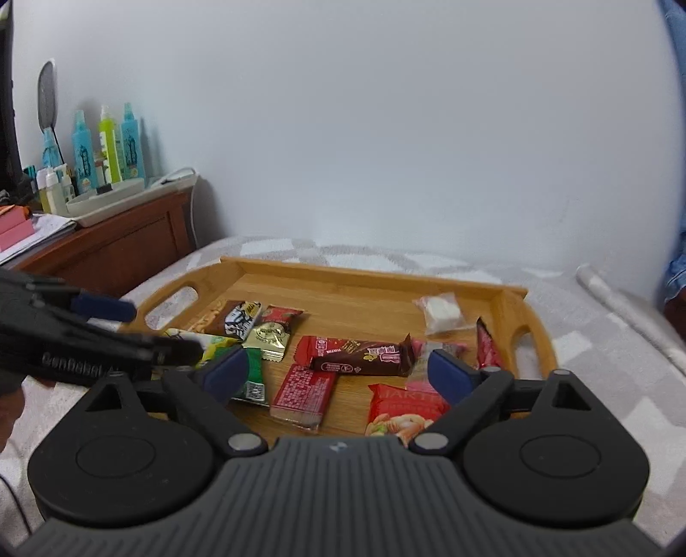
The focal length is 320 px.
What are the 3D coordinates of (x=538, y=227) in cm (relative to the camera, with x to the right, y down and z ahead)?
(32.8, -7.4, 45.0)

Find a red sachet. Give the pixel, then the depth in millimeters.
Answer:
(486, 345), 219 millimeters

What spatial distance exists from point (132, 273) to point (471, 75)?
2.114ft

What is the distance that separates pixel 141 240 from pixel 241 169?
0.241m

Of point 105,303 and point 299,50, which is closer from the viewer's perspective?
point 105,303

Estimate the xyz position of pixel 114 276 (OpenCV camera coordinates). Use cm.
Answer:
(-37.7, 0.6, 44.1)

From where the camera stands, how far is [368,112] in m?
0.470

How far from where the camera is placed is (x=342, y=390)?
221mm

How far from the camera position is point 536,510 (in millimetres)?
33

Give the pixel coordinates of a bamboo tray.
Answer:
(365, 281)

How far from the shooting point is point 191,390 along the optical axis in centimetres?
7.5

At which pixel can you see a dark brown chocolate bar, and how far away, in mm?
(360, 357), 228 mm

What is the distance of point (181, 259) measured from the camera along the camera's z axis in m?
0.546

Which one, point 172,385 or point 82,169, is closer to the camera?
point 172,385

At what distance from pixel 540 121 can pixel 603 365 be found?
1.187ft

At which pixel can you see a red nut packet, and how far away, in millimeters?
(403, 411), 160 millimeters

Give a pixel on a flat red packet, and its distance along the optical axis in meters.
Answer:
[304,392], 0.212 meters

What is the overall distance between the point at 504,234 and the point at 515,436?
1.624 ft

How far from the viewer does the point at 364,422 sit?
0.195 meters

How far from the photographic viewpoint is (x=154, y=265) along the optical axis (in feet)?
1.728

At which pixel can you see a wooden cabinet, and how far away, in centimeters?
(120, 244), 44.7 centimeters

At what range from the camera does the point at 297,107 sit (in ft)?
1.654
